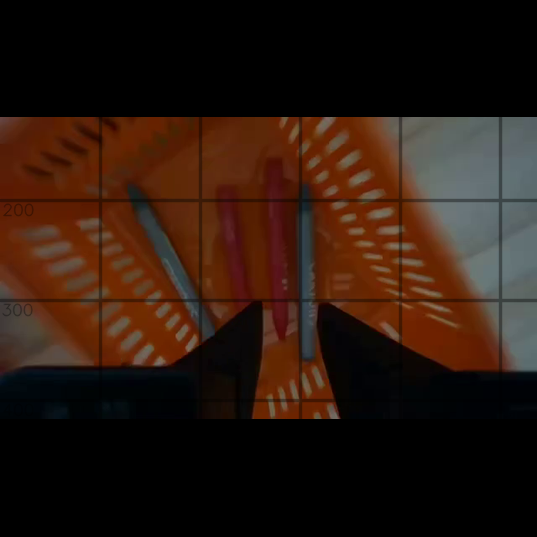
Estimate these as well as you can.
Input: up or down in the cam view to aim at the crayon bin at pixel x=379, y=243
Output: Aiming the end effector at the crayon bin at pixel x=379, y=243 requires, in the camera image, a move up.
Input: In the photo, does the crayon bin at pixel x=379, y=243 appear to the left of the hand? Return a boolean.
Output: false
